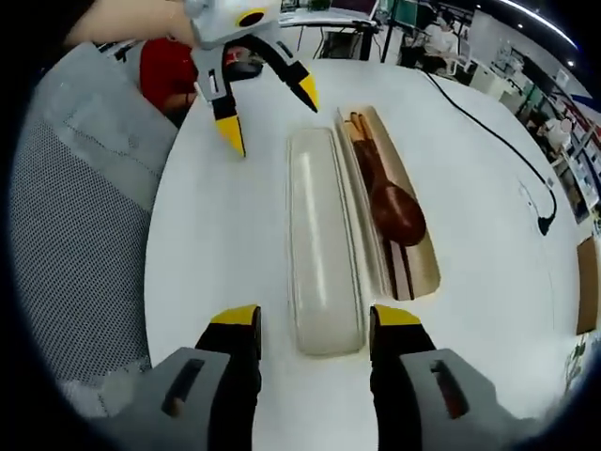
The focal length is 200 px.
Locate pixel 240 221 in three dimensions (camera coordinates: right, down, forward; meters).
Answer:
(-0.063, 0.000, 0.175)

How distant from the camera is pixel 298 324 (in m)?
0.14

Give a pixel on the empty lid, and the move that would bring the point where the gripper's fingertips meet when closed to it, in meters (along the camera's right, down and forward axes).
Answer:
(325,244), offset (0.002, -0.036, 0.037)

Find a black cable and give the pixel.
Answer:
(500, 138)

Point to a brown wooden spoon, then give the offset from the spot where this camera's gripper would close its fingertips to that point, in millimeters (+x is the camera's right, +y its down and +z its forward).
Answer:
(398,214), offset (52, -60, 4)

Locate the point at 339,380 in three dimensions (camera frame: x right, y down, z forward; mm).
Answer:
(23, 122, 115)

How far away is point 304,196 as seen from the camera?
0.19 meters

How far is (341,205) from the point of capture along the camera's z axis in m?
0.18

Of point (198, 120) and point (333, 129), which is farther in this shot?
point (198, 120)

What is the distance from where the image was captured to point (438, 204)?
0.18 meters

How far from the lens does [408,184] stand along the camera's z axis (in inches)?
6.49

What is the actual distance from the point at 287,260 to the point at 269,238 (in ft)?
0.08

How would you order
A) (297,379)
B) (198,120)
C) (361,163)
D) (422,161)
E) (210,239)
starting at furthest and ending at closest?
(198,120) > (422,161) > (361,163) > (210,239) > (297,379)

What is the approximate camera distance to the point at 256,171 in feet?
0.66

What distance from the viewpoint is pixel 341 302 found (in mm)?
144

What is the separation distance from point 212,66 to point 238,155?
11.1cm

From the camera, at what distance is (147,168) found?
0.655 ft

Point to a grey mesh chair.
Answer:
[75, 235]

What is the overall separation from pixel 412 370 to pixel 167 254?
209mm

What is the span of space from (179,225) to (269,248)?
0.333 feet

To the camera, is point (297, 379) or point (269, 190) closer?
point (297, 379)
